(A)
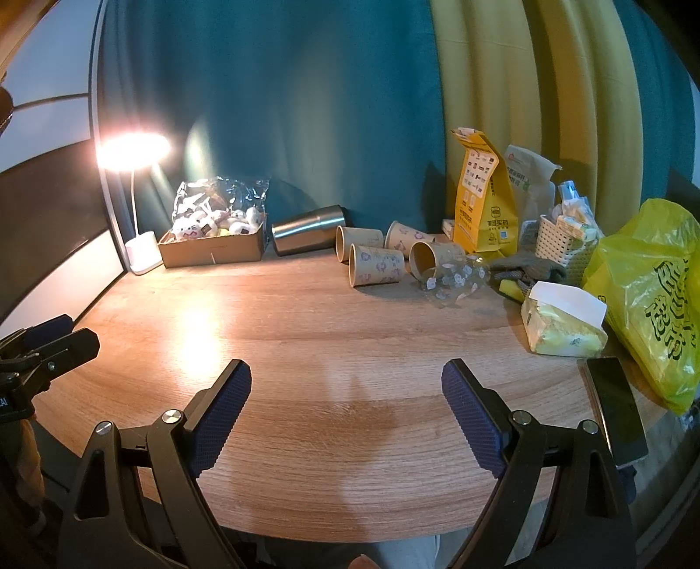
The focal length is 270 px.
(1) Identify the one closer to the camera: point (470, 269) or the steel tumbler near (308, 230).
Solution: point (470, 269)
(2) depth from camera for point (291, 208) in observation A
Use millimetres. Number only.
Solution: 626
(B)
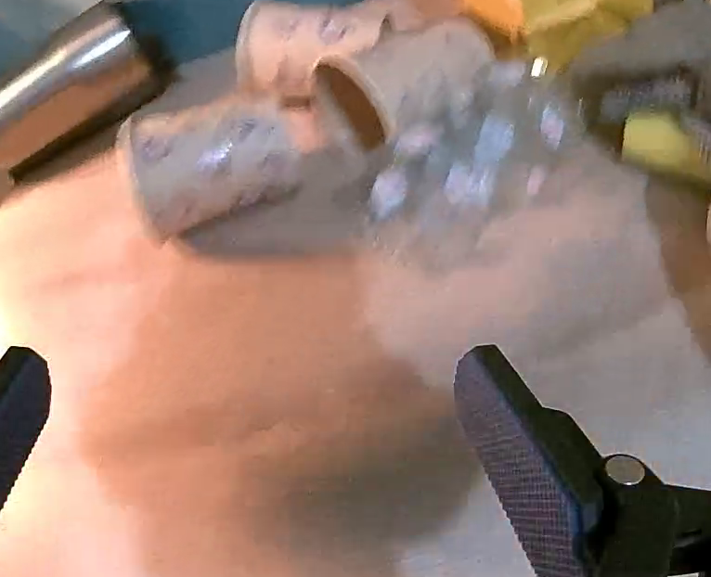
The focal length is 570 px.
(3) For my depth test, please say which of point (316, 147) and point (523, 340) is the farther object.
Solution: point (316, 147)
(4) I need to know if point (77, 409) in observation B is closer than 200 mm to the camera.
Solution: No
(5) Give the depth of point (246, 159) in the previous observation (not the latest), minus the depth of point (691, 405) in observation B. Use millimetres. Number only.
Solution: 346
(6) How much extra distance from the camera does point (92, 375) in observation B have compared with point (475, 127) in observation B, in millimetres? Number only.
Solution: 44
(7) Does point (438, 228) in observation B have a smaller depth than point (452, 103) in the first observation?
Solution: Yes
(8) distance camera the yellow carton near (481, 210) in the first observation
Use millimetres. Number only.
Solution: 410
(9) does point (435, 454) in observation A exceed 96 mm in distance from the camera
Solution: Yes
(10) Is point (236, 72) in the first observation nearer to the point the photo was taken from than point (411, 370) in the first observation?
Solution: No
